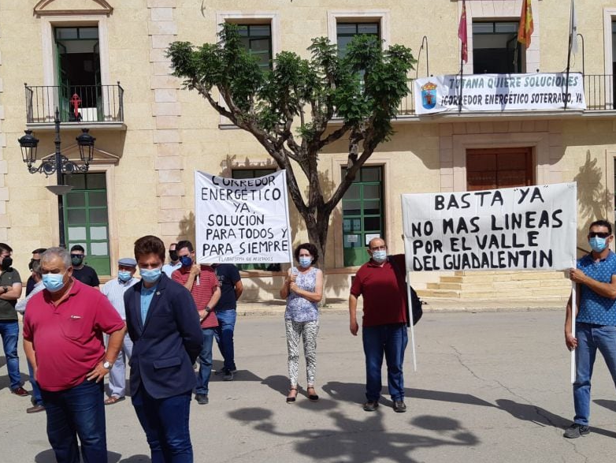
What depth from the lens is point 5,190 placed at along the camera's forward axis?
1927 cm

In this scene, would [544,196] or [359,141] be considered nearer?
[544,196]

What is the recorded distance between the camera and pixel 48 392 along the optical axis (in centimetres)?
446

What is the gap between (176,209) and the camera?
19.3m

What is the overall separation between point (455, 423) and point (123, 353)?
3.95 m

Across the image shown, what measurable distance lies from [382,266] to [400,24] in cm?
1468

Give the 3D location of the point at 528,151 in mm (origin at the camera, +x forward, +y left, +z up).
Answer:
(20672, -6951, 2524)

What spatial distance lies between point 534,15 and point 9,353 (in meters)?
18.0

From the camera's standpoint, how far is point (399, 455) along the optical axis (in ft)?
17.6

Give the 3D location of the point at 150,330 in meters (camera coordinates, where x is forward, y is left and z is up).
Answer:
(4.25, 1.04, -0.65)

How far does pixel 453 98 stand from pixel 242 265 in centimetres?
790

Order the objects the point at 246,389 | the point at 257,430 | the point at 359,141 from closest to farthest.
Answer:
the point at 257,430
the point at 246,389
the point at 359,141

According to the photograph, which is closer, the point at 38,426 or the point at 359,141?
the point at 38,426

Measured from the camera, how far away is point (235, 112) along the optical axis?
16365mm

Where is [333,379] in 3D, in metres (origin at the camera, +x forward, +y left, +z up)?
(8.40, -0.33, -1.94)

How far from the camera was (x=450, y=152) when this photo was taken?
19926mm

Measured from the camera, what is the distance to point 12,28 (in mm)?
19236

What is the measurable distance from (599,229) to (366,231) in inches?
572

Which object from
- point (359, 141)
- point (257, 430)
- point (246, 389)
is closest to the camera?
point (257, 430)

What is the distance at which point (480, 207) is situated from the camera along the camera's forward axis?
6.89 meters

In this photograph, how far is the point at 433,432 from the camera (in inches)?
235

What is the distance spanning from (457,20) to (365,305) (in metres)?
15.6

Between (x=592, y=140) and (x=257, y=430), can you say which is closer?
(x=257, y=430)
